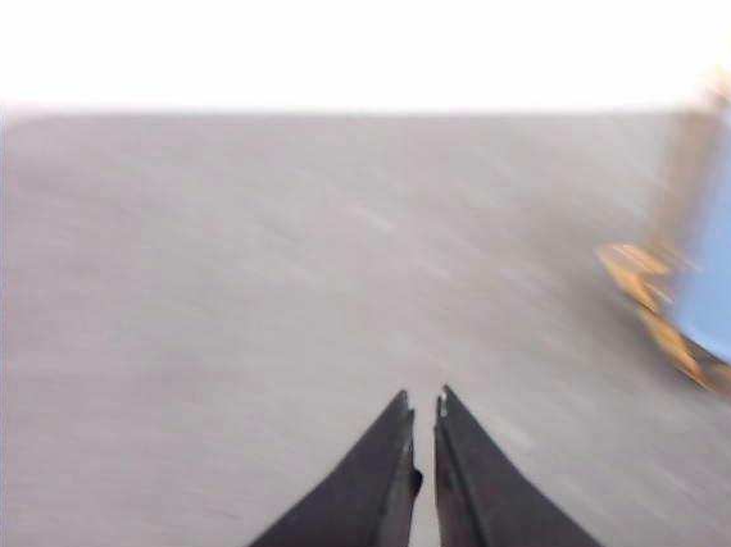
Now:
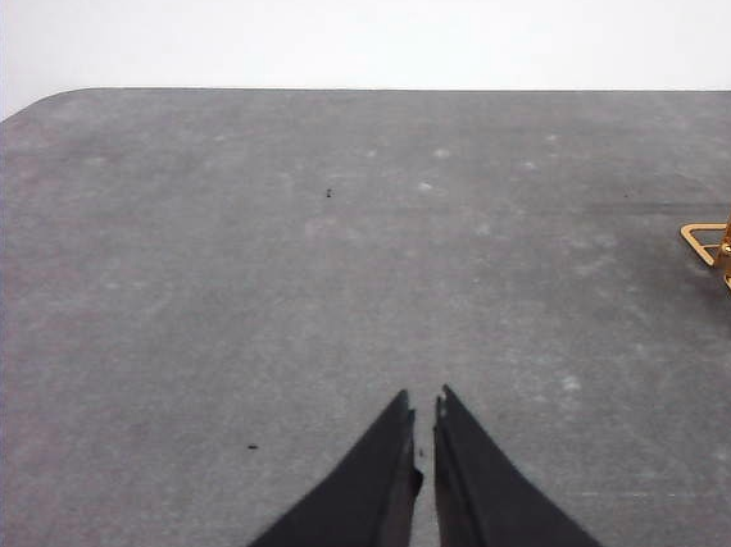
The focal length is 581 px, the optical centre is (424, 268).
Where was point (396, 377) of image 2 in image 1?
[349, 432]
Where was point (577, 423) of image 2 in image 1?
hidden
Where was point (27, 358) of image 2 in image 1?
out of view
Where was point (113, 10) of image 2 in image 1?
[60, 36]
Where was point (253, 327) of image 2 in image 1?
[212, 383]
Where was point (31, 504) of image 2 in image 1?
out of view
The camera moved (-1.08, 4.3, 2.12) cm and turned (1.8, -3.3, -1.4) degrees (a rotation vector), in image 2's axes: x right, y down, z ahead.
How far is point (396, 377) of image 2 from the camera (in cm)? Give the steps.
In image 1: (349, 432)
Lens distortion: small
Corrected for the turn = (349, 432) rotated by (-1.8, 3.3, 1.4) degrees = (378, 449)
Parallax in y = 449 − 377 = 72 px
Pixels from centre = 449 − 268 = 181 px
Depth = (focal length × move down − pixels from centre × move ahead) / parallax = (581 × 4.3 − 181 × 2.12) / 72 = (2498.3 − 383.72) / 72 = 2114.58 / 72 = 29.4 cm
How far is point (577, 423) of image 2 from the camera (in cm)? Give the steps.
In image 1: hidden, so can't triangulate
Estimated depth ≈ 26.9 cm
